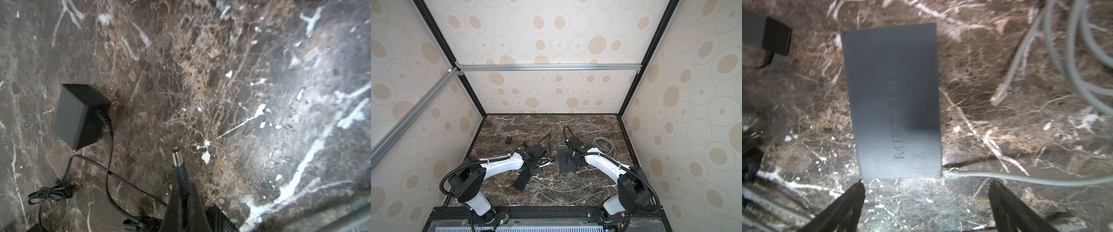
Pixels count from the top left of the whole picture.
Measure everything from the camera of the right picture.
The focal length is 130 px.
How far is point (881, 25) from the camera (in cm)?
15.8
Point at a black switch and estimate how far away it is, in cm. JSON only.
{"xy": [892, 100], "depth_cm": 14.3}
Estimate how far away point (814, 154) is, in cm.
18.5
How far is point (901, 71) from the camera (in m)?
0.138
